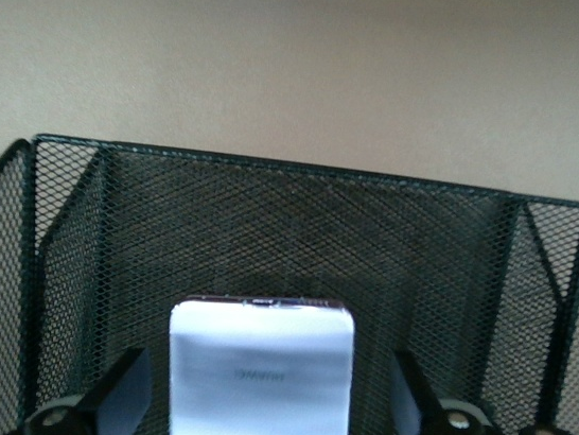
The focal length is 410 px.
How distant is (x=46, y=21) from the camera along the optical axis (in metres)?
0.227

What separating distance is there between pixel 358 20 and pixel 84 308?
22.6 centimetres

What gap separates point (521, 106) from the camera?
24.0cm

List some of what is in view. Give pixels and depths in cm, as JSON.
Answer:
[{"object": "pale white phone", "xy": [261, 381], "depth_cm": 16.3}]

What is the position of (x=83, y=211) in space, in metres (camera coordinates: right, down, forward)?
(-0.108, -0.003, 0.218)

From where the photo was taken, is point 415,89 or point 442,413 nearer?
point 442,413

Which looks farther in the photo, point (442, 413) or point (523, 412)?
point (523, 412)

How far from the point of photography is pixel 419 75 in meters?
0.236

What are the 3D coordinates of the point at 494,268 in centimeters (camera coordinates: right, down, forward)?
(12.7, 3.2, 24.9)

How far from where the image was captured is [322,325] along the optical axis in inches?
6.38

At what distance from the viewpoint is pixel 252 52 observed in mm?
232

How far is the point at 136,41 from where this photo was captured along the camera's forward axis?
229 millimetres

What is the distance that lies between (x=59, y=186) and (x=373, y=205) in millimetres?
164

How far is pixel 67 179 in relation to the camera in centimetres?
19.6

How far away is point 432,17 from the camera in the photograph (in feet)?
0.762

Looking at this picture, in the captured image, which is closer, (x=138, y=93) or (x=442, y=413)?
(x=442, y=413)

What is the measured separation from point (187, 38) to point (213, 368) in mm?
176

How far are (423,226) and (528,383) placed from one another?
0.324 feet
